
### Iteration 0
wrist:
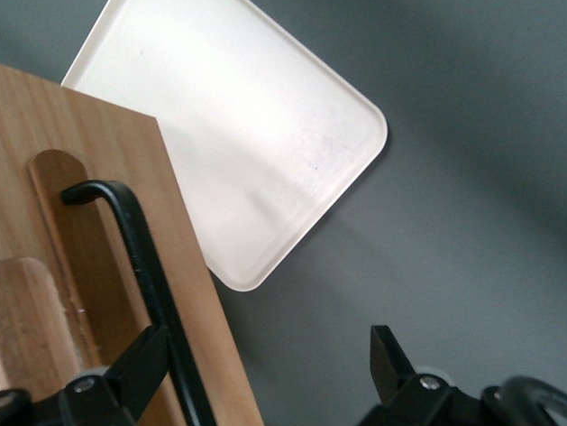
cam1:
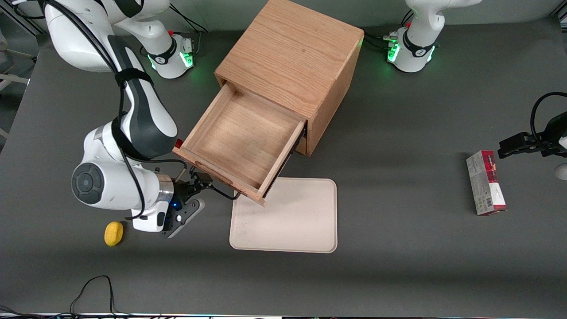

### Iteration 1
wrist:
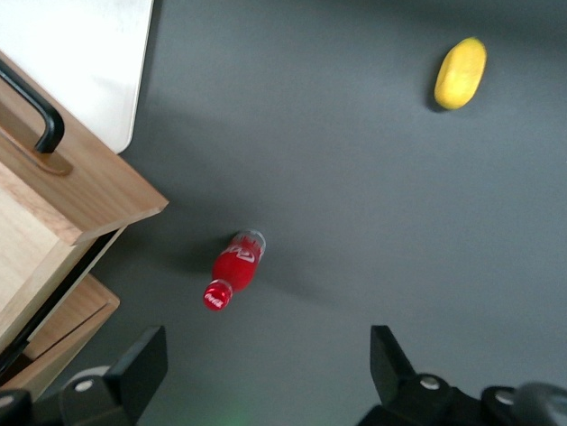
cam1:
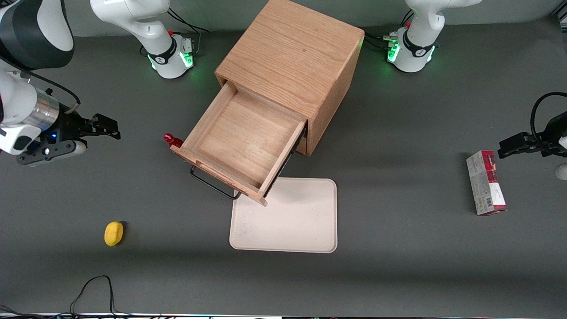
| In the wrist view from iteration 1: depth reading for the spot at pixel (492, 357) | 56.7 centimetres. |
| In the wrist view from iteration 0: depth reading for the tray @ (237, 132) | 41.5 centimetres. |
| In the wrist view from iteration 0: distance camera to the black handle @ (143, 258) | 15.7 centimetres. |
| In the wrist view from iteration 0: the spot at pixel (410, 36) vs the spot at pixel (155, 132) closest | The spot at pixel (155, 132). |
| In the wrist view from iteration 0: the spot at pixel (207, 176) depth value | 43.2 centimetres. |
